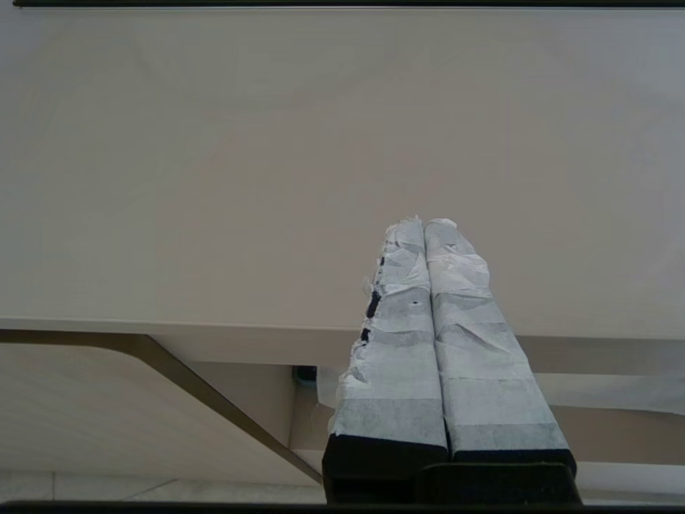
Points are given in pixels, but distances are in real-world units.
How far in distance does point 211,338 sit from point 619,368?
220 mm

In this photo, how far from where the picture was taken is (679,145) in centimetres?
27.9

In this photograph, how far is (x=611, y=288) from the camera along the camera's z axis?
0.232 meters

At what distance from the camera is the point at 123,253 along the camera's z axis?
0.271 meters

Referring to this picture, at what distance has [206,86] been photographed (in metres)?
0.344

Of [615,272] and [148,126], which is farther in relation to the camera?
[148,126]

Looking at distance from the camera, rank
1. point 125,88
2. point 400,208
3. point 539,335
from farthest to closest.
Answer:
point 125,88 → point 400,208 → point 539,335

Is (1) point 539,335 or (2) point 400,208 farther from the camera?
(2) point 400,208

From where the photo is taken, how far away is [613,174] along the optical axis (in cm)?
27.2

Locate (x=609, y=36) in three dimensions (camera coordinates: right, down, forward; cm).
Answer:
(20.7, -17.1, 34.2)

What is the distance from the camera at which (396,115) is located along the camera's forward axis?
313mm

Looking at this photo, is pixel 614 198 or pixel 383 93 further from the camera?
pixel 383 93

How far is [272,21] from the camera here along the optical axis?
38.1 cm

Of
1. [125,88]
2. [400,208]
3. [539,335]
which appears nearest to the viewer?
[539,335]

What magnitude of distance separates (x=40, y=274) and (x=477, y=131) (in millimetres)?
272

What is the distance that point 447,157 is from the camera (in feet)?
0.952

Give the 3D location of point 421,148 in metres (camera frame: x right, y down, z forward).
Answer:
(0.051, -0.069, 0.296)

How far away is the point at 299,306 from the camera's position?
24.5 cm

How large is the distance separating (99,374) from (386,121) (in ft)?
0.782

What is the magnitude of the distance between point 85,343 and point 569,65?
36.3 cm

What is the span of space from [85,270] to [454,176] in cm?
21.7

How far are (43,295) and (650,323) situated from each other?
31.7 cm

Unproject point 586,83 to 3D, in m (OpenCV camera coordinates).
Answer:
(0.174, -0.124, 0.316)
